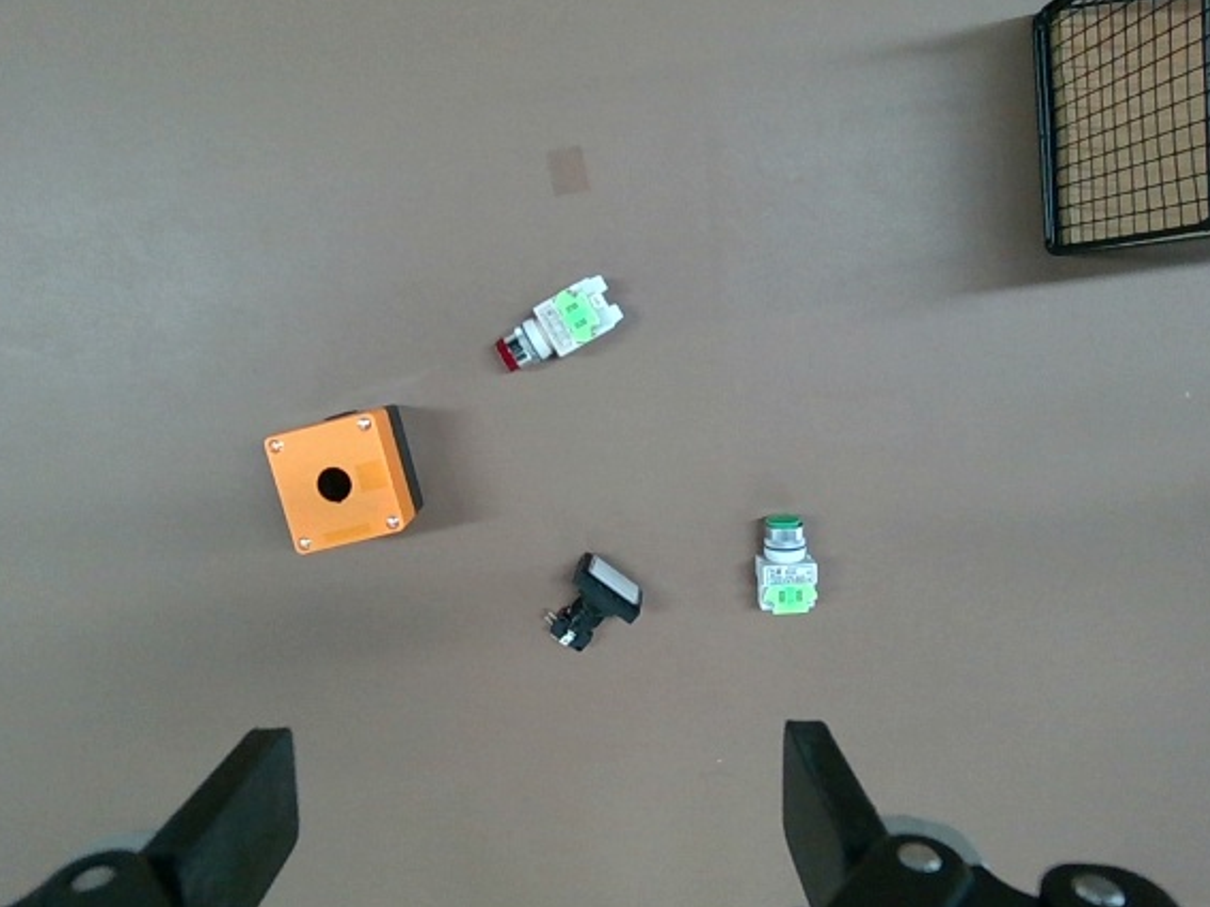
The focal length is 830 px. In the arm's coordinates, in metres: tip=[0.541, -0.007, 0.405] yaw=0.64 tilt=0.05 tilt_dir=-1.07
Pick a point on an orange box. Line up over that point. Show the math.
Orange box: at (342, 468)
Where the gripper would land: (587, 435)
Error right in the image ~ -0.152 m
Error up in the image ~ -0.008 m
Image right, in the arm's axes = (cos(yaw), sin(yaw)) = (cos(0.64), sin(0.64)) = (0.802, 0.597)
Image up, in the arm's axes = (-sin(yaw), cos(yaw)) = (-0.597, 0.802)
Move = error right * image right + error up * image up = -0.152 * (0.802, 0.597) + (-0.008) * (-0.597, 0.802) = (-0.117, -0.097) m
New position = tip + move = (0.541, -0.007) + (-0.117, -0.097) = (0.424, -0.104) m
Length of the move = sqrt((-0.117)**2 + (-0.097)**2) = 0.152 m
Already lined up (within 0.02 m)? 0.152 >= 0.02, so no
